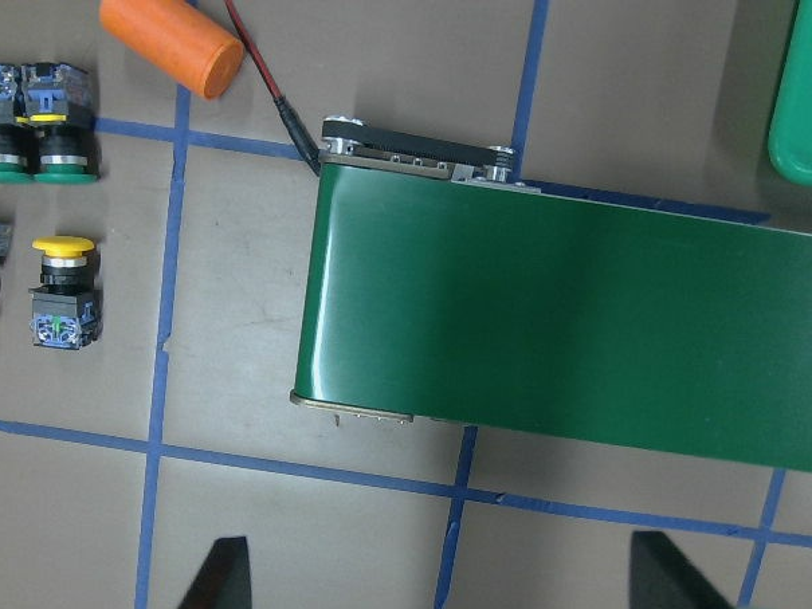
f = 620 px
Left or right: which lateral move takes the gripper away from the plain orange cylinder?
right

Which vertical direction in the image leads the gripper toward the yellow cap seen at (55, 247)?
up

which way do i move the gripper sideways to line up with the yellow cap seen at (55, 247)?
left

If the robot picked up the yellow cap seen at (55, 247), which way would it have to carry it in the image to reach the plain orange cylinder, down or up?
up

